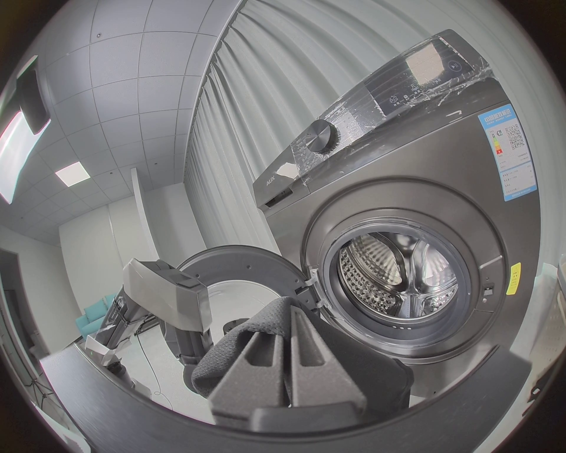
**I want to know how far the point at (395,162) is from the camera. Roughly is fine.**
Somewhere near 0.18 metres.

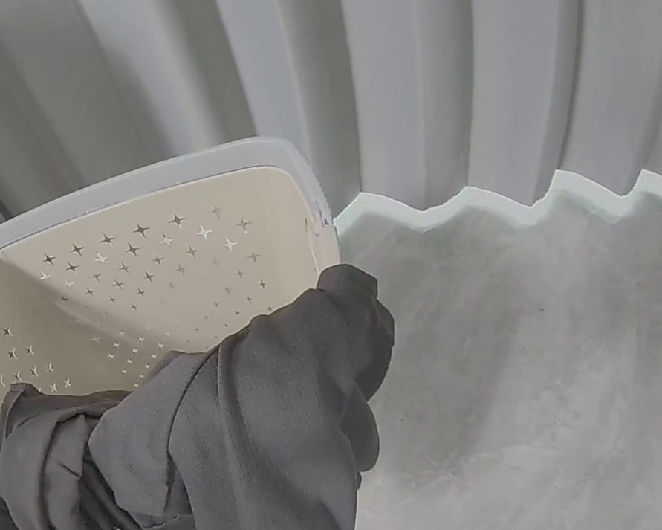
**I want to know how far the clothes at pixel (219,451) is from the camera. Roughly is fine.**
Somewhere near 0.13 metres.

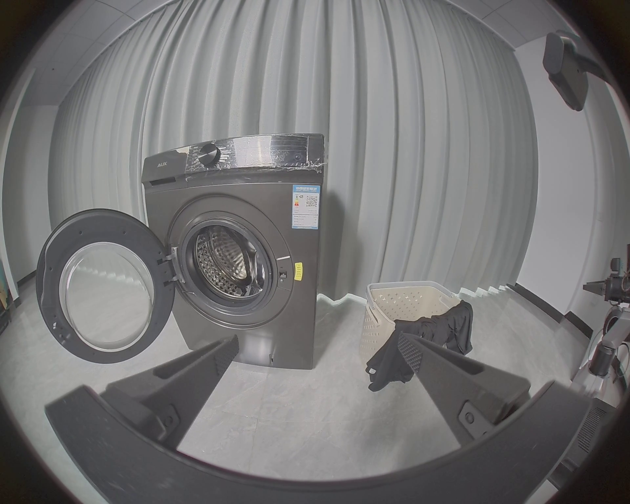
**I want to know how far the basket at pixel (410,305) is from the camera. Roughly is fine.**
Somewhere near 0.73 metres.

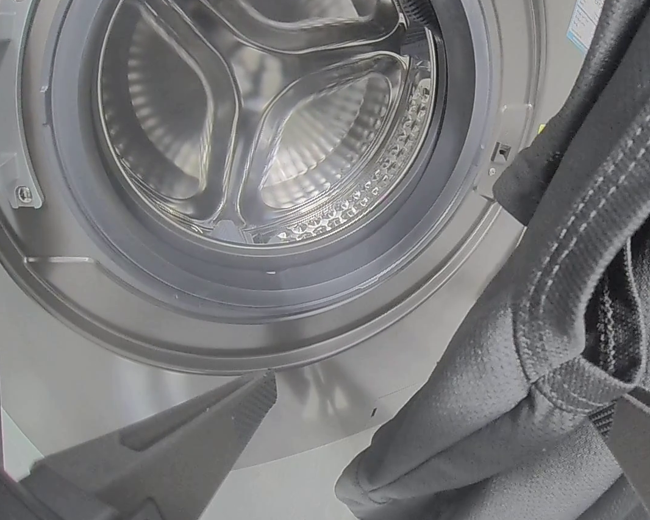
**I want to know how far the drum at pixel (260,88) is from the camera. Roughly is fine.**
Somewhere near 0.42 metres.

